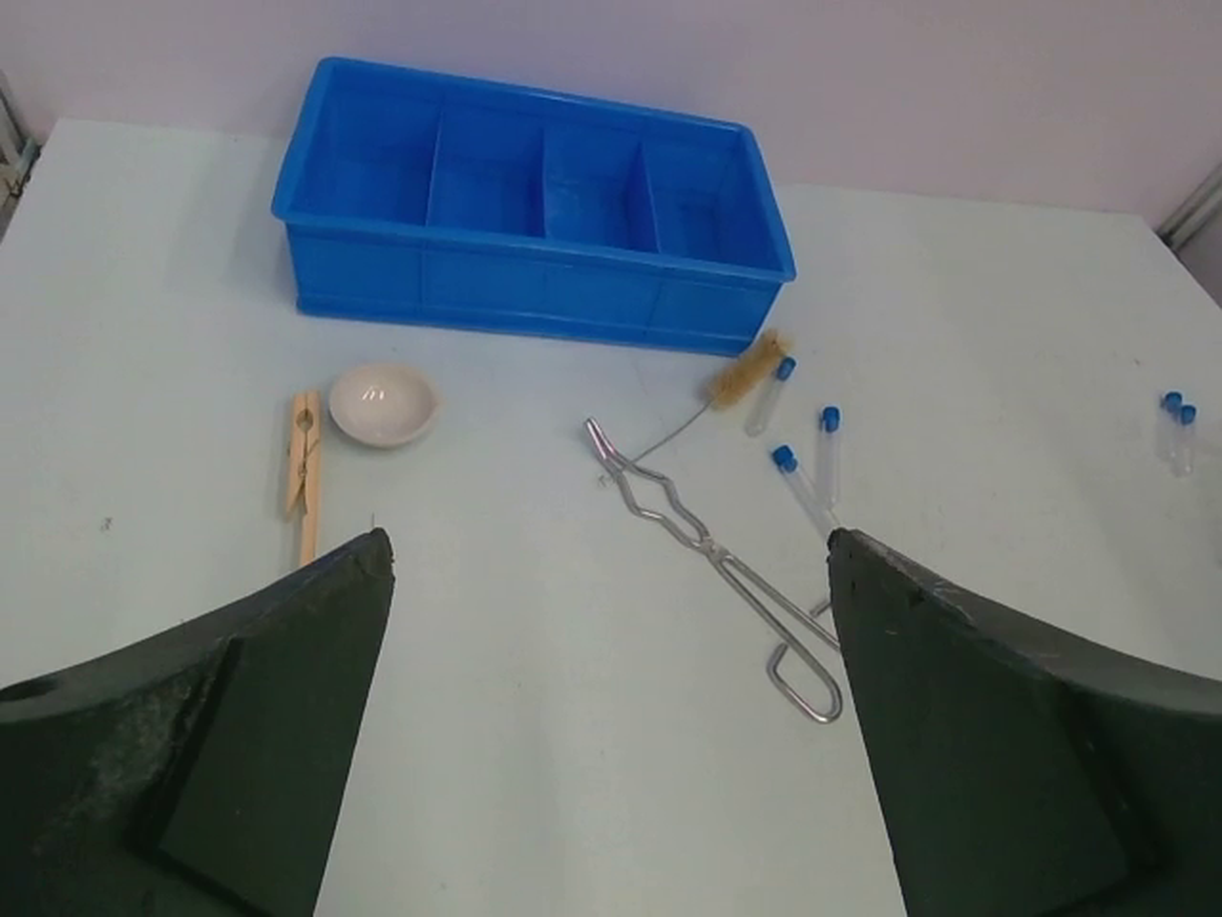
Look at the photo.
Kindly provide the distance between the large blue divided bin seen at x=533, y=287 and the tan bristle brush seen at x=751, y=367. -> about 17.6 cm
Please tell me the depth of the wooden peg as seen from the camera. -> about 44.0 cm
What would you say the width of the white round dish is? -> about 6.7 cm
